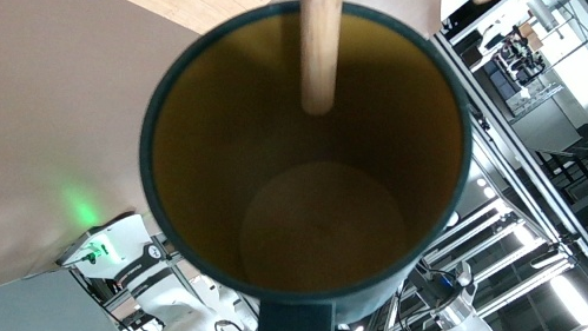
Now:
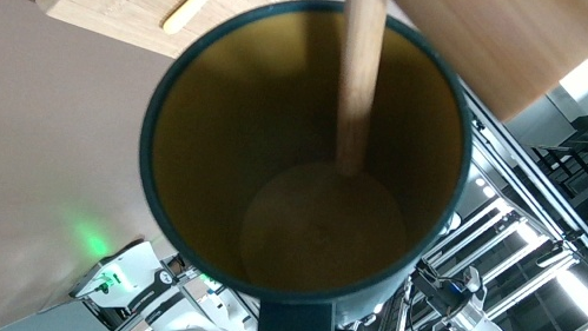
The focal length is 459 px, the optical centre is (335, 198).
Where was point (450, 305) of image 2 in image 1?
[440, 298]
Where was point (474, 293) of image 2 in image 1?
[464, 288]
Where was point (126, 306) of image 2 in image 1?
[113, 278]
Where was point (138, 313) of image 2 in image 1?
[125, 287]
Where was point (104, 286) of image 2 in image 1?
[91, 256]
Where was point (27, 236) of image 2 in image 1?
[10, 196]
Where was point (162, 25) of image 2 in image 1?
out of view
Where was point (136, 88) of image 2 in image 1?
[127, 49]
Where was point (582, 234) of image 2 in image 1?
[579, 238]
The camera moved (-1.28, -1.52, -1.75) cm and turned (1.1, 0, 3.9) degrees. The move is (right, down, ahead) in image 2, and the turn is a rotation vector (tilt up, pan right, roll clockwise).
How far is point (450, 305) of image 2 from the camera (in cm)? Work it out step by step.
Same point in image 1: (440, 298)
Lens distortion: small
Without the rotation = (440, 298) rotated by (-1.1, 0, -3.9) degrees = (447, 300)
Shift in y = 300 − 305 = -5 px, too small to triangulate
Depth ≈ 102.5 cm
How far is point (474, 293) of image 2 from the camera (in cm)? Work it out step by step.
Same point in image 1: (464, 288)
Lens distortion: small
Without the rotation = (464, 288) rotated by (-1.1, 0, -3.9) degrees = (471, 288)
Shift in y = 288 − 293 = -5 px, too small to triangulate
Depth ≈ 103.2 cm
